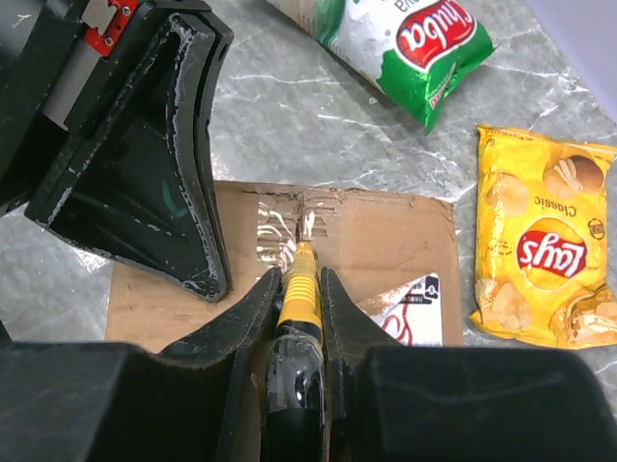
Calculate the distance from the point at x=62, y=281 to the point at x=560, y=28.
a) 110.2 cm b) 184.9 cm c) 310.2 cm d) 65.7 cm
d
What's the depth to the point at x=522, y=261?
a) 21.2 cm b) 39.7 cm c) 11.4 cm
b
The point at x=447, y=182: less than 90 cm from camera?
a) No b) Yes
b
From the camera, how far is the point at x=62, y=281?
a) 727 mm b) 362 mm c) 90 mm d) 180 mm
b
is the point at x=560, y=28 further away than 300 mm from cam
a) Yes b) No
a
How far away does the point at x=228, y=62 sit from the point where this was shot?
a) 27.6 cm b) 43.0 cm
b
